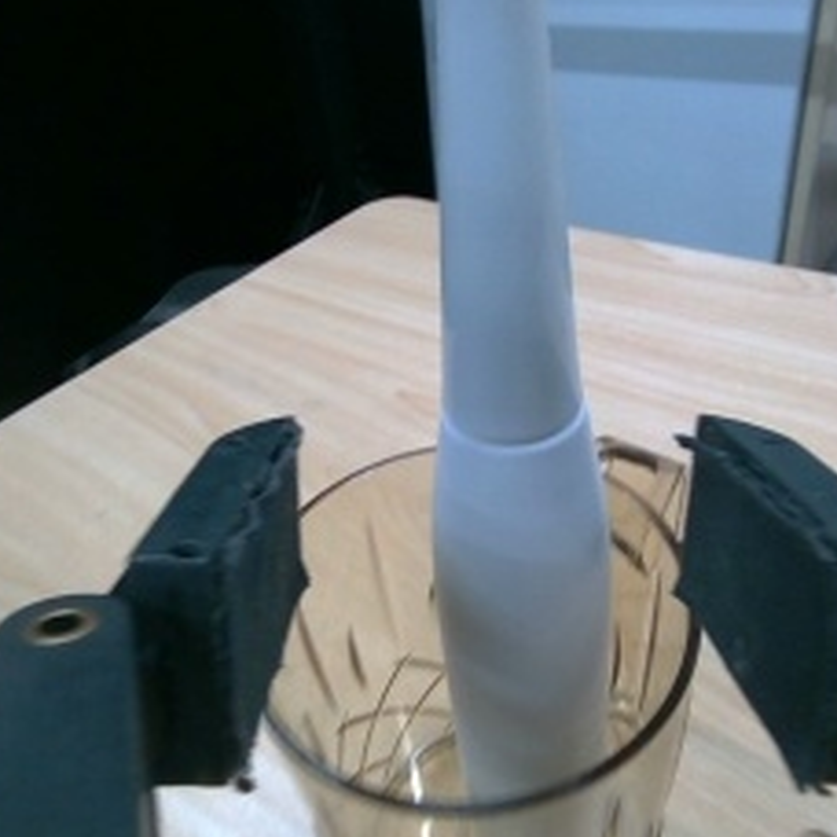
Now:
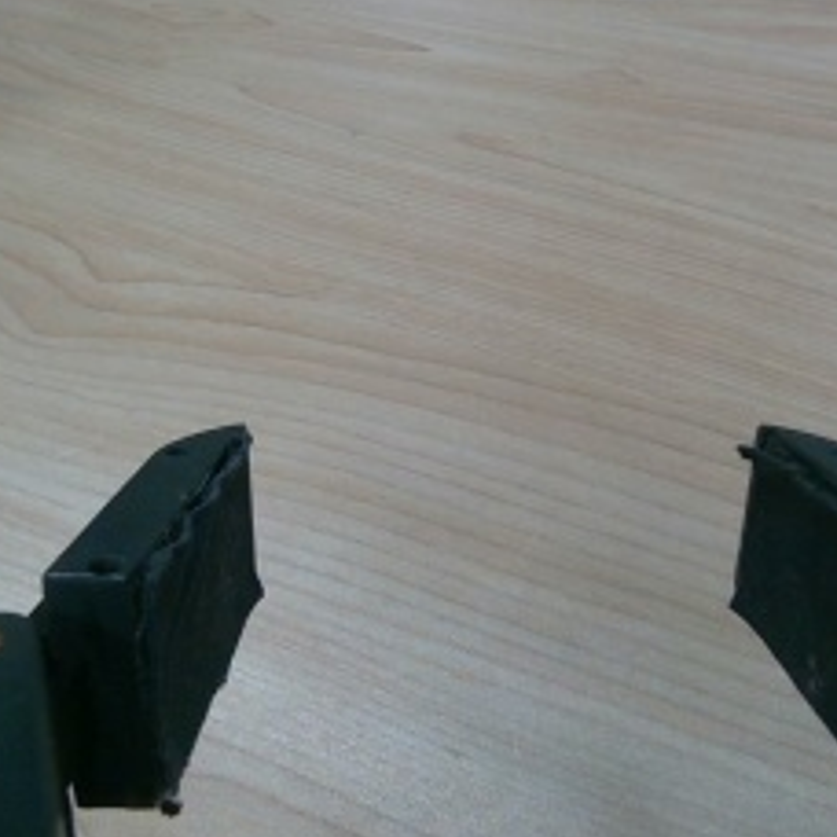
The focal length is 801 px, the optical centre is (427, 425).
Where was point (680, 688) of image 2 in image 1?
out of view
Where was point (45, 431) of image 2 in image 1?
out of view
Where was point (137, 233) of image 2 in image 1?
out of view
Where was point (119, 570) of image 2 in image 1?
on the gripper
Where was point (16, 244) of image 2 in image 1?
out of view
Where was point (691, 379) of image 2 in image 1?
out of view
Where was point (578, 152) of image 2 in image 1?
out of view
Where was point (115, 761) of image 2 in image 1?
on the gripper
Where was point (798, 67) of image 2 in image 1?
out of view
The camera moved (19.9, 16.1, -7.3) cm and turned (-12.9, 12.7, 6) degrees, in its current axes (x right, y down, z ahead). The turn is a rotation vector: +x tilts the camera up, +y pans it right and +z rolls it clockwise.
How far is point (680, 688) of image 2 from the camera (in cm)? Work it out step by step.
Match in image 1: out of view, so can't triangulate
Depth ≈ 15.5 cm
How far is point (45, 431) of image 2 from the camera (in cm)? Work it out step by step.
Match in image 1: out of view, so can't triangulate
Depth ≈ 20.1 cm
